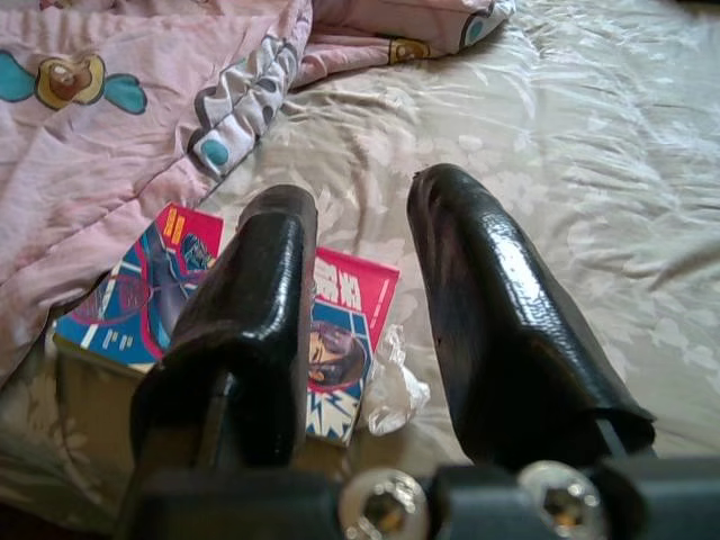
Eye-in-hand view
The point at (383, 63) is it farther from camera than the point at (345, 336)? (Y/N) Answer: Y
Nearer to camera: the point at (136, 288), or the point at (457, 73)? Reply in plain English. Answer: The point at (136, 288) is nearer.
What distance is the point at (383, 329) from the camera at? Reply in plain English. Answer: The depth is 13.1 in.
